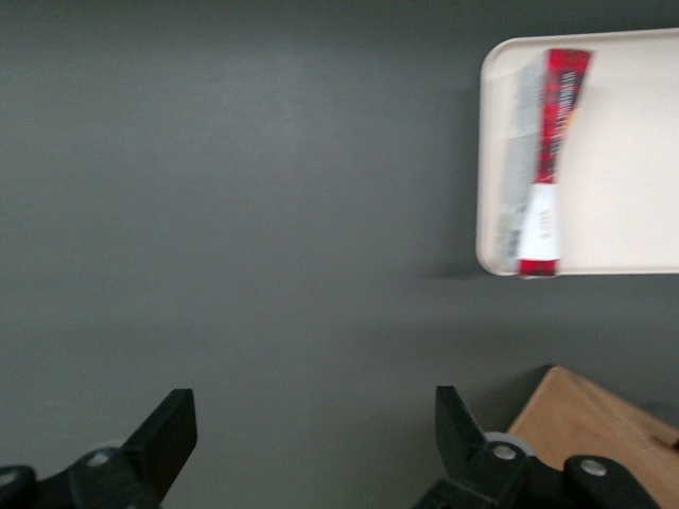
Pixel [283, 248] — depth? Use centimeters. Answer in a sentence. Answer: That's 52.2 cm.
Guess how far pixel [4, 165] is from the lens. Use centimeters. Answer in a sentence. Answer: That's 53.2 cm.
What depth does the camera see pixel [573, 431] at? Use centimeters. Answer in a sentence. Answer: I'd say 42.8 cm.
